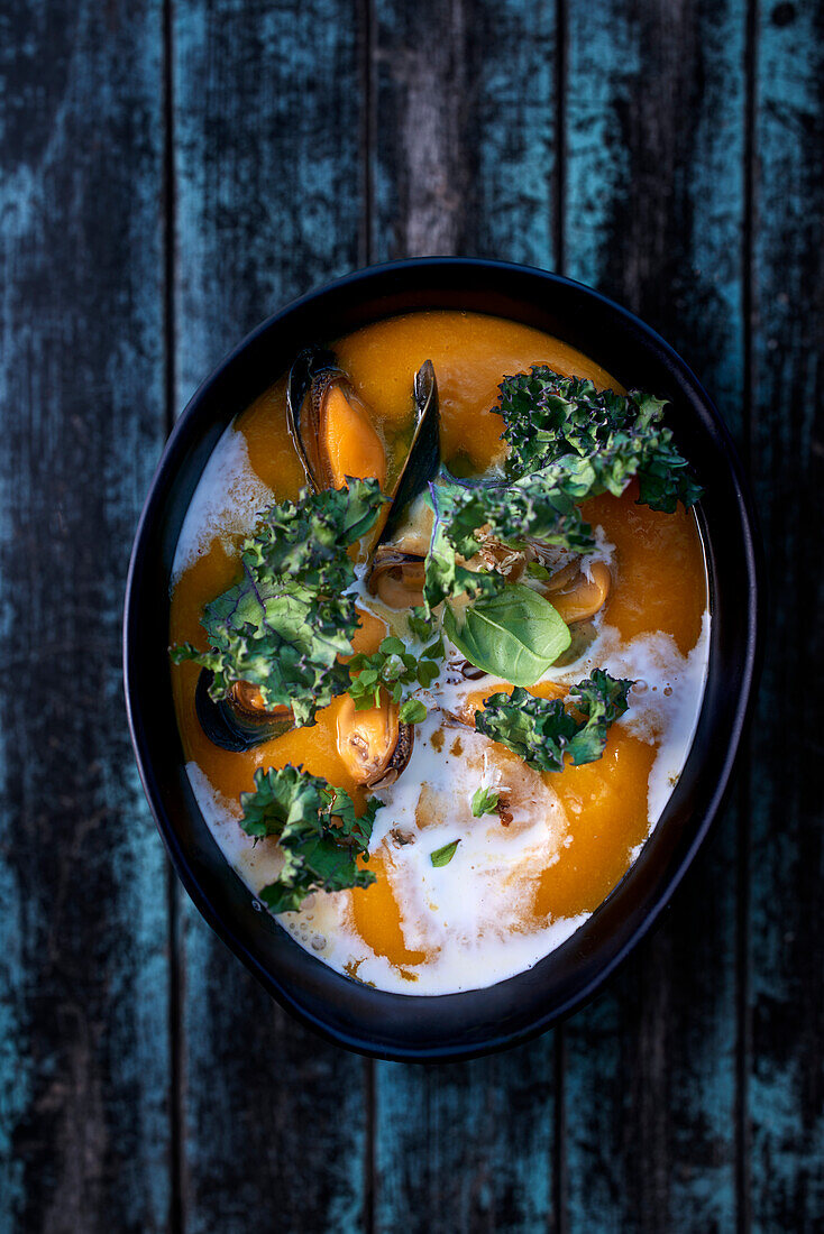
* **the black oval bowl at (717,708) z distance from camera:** 33.7 centimeters
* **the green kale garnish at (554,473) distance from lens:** 30.1 centimeters
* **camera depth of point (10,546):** 38.8 centimeters
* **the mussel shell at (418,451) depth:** 32.1 centimeters
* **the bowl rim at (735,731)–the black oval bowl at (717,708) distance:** 1.1 centimeters
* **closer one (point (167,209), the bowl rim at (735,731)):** the bowl rim at (735,731)
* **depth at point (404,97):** 37.9 centimeters
